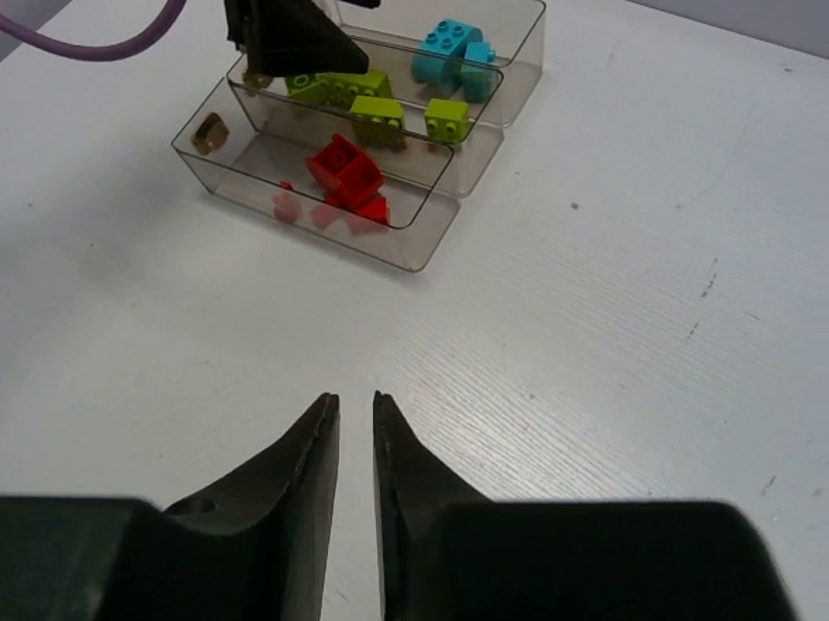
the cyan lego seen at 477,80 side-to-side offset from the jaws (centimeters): right 8.7
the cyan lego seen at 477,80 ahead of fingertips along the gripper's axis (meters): 0.385
